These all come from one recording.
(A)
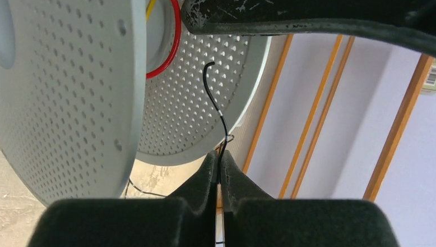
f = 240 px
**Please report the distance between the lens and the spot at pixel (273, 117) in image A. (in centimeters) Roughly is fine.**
The camera is 61 centimetres from the spot at pixel (273, 117) in image A.

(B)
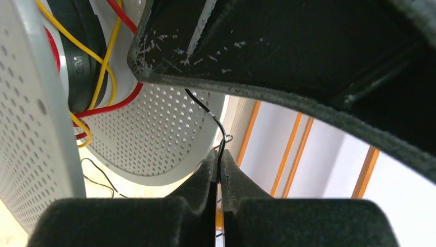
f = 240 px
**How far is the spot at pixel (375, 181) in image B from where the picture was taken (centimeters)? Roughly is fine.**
I'd say 53 centimetres.

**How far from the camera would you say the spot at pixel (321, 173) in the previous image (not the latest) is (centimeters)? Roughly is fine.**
Close to 57 centimetres.

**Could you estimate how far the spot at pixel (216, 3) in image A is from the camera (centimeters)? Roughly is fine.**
It's 9 centimetres away.

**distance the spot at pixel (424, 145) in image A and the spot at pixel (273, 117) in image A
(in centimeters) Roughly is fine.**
Around 32 centimetres, point to point.

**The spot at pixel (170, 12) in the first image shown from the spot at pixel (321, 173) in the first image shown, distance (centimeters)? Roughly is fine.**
The distance is about 55 centimetres.

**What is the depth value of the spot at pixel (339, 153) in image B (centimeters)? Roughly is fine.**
55 centimetres from the camera.

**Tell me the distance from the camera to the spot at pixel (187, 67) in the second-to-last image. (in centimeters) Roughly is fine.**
Approximately 12 centimetres.

